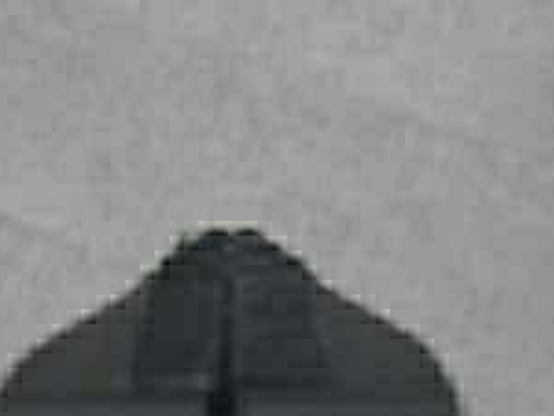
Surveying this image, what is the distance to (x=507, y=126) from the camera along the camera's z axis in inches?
28.66

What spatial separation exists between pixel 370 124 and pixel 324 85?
1.58 inches

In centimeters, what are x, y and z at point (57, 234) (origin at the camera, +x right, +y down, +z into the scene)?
(-12.3, 1.5, 66.8)

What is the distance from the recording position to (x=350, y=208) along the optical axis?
0.689m

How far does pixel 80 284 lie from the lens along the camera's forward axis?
0.651 meters

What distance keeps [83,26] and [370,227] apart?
0.756ft

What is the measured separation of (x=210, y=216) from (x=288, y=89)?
10.6 centimetres

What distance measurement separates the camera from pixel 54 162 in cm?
69.5

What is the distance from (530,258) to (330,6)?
0.219 m

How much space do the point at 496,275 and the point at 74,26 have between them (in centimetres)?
30.9

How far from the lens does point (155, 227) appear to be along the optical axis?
0.675m

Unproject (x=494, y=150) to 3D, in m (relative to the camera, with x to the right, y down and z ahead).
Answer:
(0.132, -0.035, 0.718)

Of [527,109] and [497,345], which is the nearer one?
[497,345]

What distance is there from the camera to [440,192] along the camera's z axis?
698 mm

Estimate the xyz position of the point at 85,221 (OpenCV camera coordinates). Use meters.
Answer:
(-0.109, 0.008, 0.675)

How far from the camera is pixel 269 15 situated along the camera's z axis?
768mm

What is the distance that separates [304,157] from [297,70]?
6.7cm

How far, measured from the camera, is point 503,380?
2.073 feet

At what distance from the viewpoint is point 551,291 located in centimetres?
66.5
